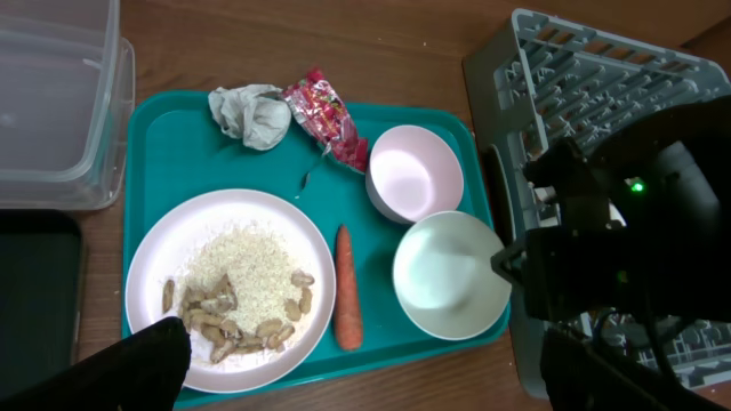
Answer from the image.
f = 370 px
Input: Calculate the distance from the spot at (x=128, y=248) to the spot at (x=572, y=340). In cm, please.
Output: 35.9 cm.
Input: Please report the distance between the lens and the spot at (x=425, y=259). In cm, please.
Output: 41.3 cm.
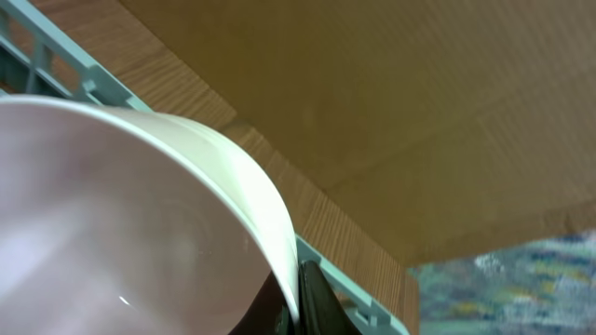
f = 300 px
Input: Calculate the distance from the spot at (x=189, y=72) to the spot at (x=175, y=246). In cm, please.
Output: 30.6 cm.
Input: Please report the distance between the lens and the spot at (x=175, y=246). In cm, please.
Output: 13.6 cm.
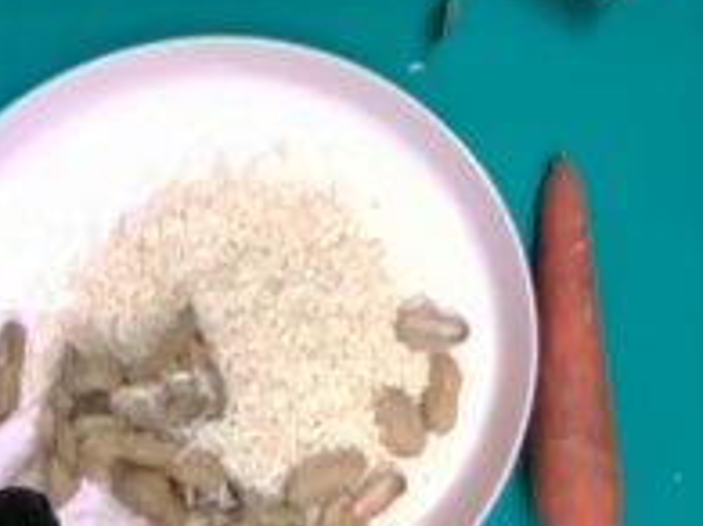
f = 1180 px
Input: Calculate the distance from the spot at (x=668, y=253) to the spot at (x=156, y=520). In cm, please.
Output: 18.9 cm.
Input: Please report the distance between the lens and the spot at (x=668, y=253). In cm, please.
Output: 41.3 cm.
